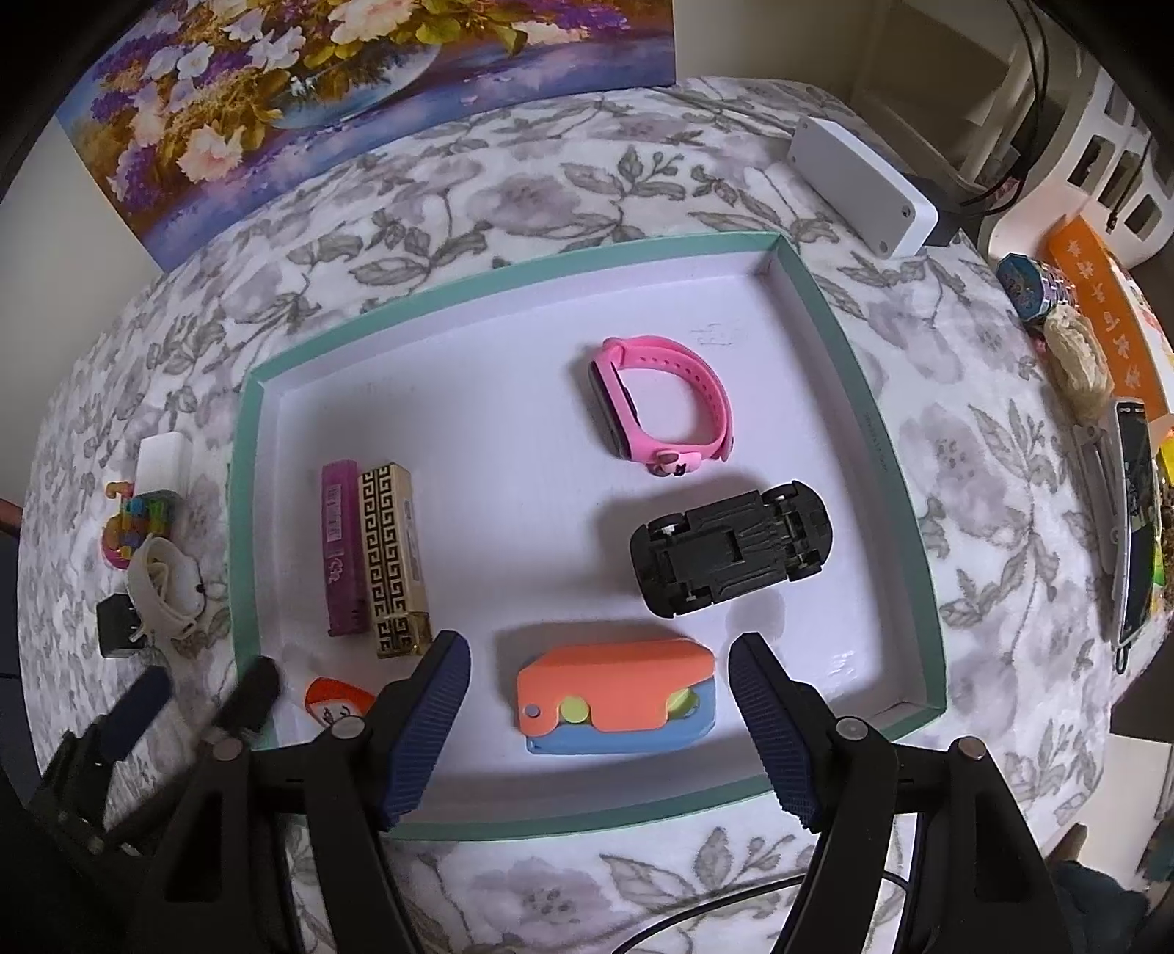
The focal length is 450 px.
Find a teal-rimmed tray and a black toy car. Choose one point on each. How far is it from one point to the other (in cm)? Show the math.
Teal-rimmed tray: pixel (859, 381), depth ≈ 16.1 cm
Black toy car: pixel (731, 547), depth ≈ 14.9 cm
Gap in the image plane ≈ 9.4 cm
Depth gap = 16.1 − 14.9 = 1.2 cm
Total distance = √(gap in the image plane² + depth gap²) = √(9.4² + 1.2²) = 9.5 cm
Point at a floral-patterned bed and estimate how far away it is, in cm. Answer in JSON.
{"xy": [514, 198], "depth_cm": 23.0}
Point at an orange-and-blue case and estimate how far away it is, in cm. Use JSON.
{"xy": [615, 698], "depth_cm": 14.4}
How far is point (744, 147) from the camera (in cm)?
23.3
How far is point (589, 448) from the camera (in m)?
0.187
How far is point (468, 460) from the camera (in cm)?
19.0
